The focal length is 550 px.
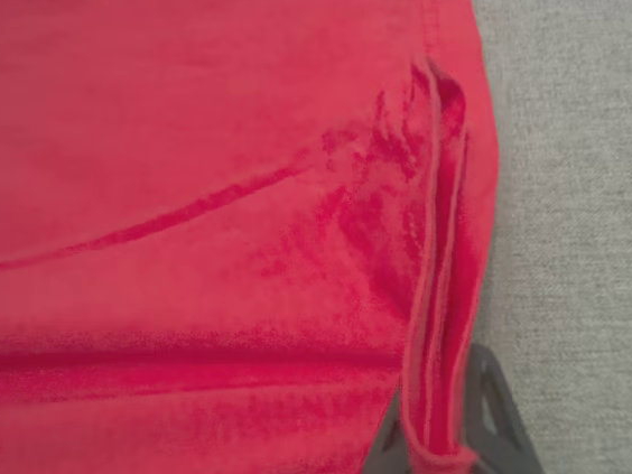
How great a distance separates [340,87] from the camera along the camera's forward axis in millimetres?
169

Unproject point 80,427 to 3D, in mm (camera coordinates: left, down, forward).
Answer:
(47, 39, 119)

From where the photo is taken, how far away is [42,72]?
0.21 meters

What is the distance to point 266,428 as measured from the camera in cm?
10.9

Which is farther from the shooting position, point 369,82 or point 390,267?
point 369,82

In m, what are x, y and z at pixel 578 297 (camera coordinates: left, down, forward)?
(-0.057, 0.013, 0.113)

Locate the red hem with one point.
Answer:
[440, 359]

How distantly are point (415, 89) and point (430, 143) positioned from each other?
0.03m

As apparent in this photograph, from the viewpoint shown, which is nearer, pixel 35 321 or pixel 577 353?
pixel 577 353

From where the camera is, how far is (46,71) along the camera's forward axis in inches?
8.13

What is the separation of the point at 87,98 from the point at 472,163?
123 mm

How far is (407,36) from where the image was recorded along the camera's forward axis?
0.577ft

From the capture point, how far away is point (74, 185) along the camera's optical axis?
6.60 inches

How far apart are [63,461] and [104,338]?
0.083 feet

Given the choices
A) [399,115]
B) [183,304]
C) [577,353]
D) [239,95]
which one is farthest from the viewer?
[239,95]

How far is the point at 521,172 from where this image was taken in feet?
0.46

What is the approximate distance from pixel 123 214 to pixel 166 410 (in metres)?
0.06

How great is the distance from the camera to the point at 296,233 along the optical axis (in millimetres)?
135
